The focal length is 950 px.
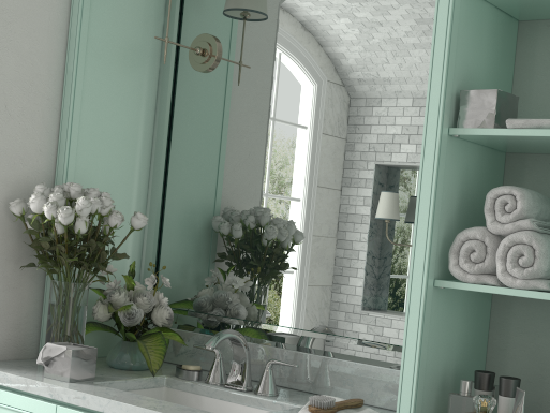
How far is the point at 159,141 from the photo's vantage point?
3765 mm

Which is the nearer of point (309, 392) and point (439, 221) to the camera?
point (439, 221)

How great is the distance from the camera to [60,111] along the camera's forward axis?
3.49 meters

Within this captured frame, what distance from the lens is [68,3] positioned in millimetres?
3495

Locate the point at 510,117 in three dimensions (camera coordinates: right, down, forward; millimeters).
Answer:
(641, -241, 2570)

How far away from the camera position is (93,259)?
3.27 metres

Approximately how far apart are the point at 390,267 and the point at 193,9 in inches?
52.9

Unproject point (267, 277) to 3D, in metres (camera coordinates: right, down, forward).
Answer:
(-0.03, 0.25, 3.41)

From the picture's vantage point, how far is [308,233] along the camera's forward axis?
3.32 metres

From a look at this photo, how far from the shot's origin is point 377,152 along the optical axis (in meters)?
3.17

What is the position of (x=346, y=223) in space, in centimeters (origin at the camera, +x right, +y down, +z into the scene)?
(24, 6, 322)

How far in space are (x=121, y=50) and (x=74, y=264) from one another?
898mm

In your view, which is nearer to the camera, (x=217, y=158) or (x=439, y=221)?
(x=439, y=221)

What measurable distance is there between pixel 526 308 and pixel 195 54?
1.60 m

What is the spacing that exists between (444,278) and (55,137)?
1.59 metres

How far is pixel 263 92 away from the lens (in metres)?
3.49

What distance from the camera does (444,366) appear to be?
266 cm

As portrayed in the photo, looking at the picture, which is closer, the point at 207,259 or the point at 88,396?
the point at 88,396

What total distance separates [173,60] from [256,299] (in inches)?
40.1

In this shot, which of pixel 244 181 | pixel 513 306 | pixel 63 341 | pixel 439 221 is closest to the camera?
pixel 439 221

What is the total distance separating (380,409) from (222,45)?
58.6 inches

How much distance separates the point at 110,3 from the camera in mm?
3579

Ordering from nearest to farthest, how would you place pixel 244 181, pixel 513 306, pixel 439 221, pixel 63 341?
pixel 439 221 < pixel 513 306 < pixel 63 341 < pixel 244 181
